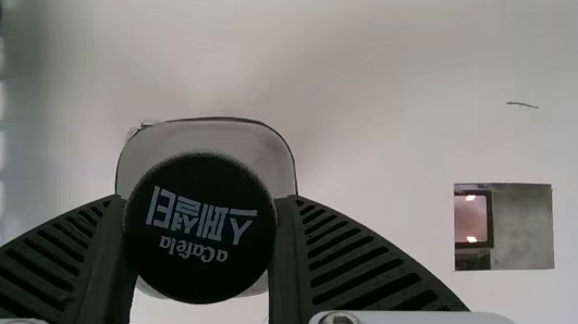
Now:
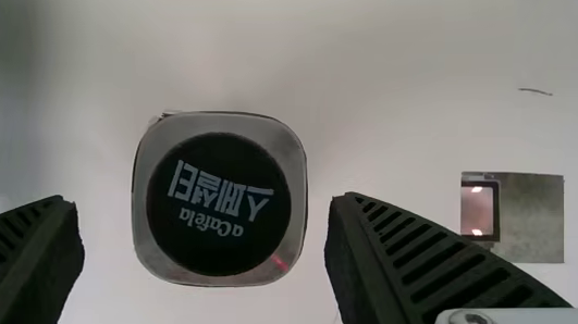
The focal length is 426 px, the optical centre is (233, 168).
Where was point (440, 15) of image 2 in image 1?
[428, 33]
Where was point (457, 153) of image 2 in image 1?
[449, 165]
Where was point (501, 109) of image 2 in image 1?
[490, 121]
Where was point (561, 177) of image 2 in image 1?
[549, 186]
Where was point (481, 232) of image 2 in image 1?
[476, 239]
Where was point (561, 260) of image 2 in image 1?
[551, 265]
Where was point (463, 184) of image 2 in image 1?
[456, 193]
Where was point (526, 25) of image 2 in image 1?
[511, 41]
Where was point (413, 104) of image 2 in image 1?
[405, 119]
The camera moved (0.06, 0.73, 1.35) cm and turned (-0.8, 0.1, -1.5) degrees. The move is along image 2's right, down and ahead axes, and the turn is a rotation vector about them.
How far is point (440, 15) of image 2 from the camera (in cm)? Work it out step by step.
Match in image 1: (428, 33)
Lens distortion: small
Without the rotation = (428, 33) rotated by (0.8, -0.1, 1.5) degrees = (432, 32)
Parallax in y = 32 - 15 = 17 px
Pixels from centre = 32 - 168 = -136 px
Depth = (focal length * move down - pixels from centre * move ahead) / parallax = (426 * 0.73 - (-136) * 1.35) / 17 = (310.98 - (-183.6)) / 17 = 494.58 / 17 = 29.1 cm
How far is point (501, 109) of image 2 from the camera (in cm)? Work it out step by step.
Match in image 1: (490, 121)
Lens distortion: small
Without the rotation = (490, 121) rotated by (0.8, -0.1, 1.5) degrees = (491, 122)
Parallax in y = 122 - 109 = 13 px
Pixels from centre = 122 - 168 = -46 px
Depth = (focal length * move down - pixels from centre * move ahead) / parallax = (426 * 0.73 - (-46) * 1.35) / 13 = (310.98 - (-62.1)) / 13 = 373.08 / 13 = 28.7 cm
